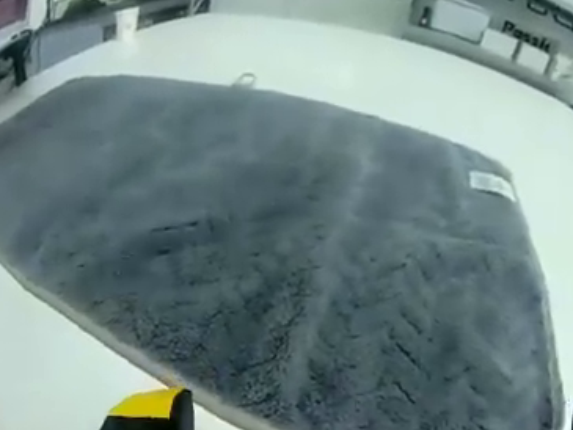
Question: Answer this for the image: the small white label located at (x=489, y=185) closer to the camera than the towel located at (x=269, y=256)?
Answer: nope

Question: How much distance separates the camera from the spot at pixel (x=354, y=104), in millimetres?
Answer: approximately 417 millimetres

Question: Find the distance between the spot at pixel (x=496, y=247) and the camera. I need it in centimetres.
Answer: approximately 21.2 centimetres

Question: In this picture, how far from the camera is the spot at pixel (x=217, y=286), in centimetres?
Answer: approximately 17.9 centimetres

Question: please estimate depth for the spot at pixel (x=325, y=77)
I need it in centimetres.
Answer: approximately 49.6 centimetres

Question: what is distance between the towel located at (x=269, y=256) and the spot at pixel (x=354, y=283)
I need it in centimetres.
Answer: approximately 5.2 centimetres

